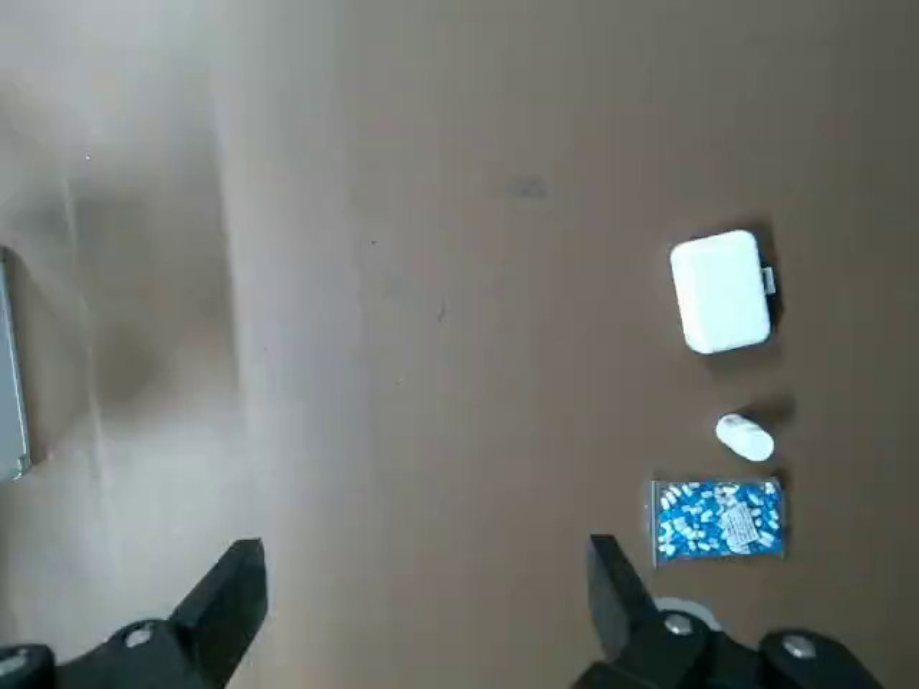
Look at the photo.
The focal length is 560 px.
What is the position of the white bottle expressed in the camera frame? Axes: x right, y down, z forward. Answer in centimeters.
(26.4, 8.1, 53.2)
Write the position of the blue pill packet relative to the camera as x, y, z, in centimeters, using the axes x right, y down, z forward.
(24.5, 17.6, 56.9)
